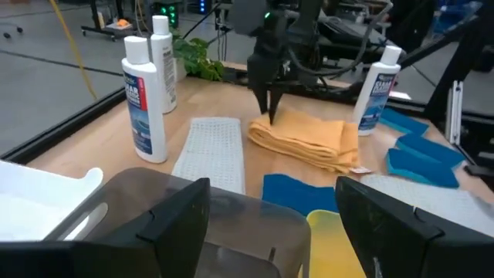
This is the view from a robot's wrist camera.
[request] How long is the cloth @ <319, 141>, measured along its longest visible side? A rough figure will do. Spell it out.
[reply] Nineteen centimetres
